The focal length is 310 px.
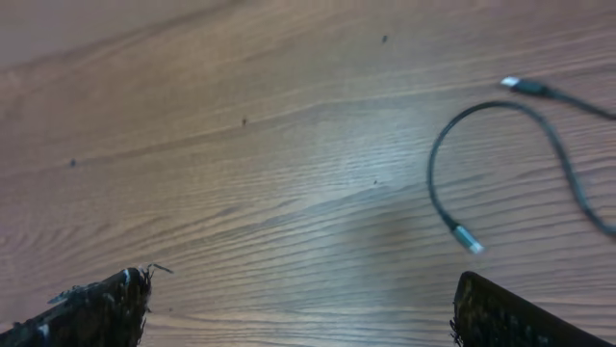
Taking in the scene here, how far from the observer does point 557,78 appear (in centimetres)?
29.6

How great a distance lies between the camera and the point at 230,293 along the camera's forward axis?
359mm

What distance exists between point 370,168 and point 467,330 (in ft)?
0.817

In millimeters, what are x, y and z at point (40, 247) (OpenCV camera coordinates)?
(-374, 106, 437)

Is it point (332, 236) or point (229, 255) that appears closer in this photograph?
point (332, 236)

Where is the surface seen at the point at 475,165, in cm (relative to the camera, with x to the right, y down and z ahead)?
(16.9, -0.7, 30.7)

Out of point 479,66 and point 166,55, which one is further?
point 166,55

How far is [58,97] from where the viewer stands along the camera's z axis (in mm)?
455

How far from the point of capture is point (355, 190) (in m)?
0.334

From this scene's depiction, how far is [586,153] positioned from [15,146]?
2.362ft

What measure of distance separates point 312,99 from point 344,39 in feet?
0.254

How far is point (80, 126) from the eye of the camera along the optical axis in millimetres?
439

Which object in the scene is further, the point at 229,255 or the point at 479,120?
the point at 229,255

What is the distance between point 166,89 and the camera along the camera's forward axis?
408 millimetres

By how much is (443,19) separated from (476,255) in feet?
0.802

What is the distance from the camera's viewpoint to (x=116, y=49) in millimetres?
436

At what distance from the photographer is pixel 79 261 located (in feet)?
1.370

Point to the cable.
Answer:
(431, 173)
